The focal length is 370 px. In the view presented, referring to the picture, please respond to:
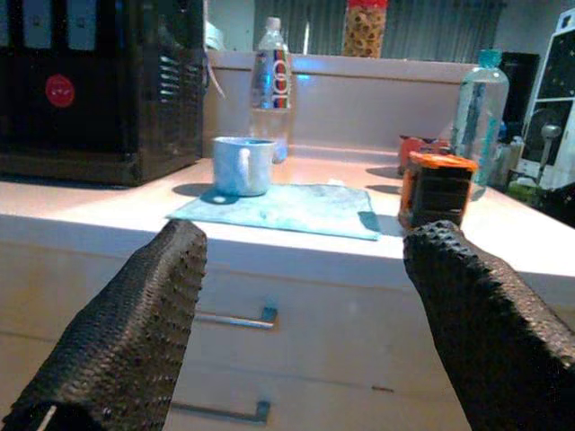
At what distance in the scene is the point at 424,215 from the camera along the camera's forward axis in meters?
0.365

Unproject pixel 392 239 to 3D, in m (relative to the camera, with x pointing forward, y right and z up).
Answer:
(0.359, 0.103, -0.028)

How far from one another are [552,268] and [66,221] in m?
0.446

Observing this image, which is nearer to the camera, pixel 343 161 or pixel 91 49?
pixel 91 49

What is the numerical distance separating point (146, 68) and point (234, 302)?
344mm

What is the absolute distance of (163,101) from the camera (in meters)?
0.547

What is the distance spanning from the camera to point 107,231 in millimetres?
344

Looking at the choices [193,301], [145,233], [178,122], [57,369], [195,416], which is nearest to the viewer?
[57,369]

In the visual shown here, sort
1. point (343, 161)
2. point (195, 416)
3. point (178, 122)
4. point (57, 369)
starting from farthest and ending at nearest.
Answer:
point (343, 161), point (178, 122), point (195, 416), point (57, 369)

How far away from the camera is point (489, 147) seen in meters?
0.488

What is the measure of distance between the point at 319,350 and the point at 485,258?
0.985 ft

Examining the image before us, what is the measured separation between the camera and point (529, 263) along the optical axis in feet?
1.045

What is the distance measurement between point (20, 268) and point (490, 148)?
1.901 feet

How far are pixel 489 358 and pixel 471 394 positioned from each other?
0.41 inches

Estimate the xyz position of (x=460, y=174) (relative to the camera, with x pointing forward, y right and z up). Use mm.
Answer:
(348, 166, 35)

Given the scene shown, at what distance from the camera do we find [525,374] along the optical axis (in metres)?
0.059

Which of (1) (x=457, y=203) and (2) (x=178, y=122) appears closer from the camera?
(1) (x=457, y=203)

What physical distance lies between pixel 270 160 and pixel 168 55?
0.234 metres

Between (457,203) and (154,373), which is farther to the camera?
(457,203)

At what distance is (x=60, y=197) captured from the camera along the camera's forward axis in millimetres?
429

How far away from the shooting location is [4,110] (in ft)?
1.696

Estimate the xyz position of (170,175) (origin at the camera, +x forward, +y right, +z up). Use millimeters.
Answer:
(589, -193, 58)

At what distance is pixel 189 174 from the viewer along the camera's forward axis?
23.81 inches
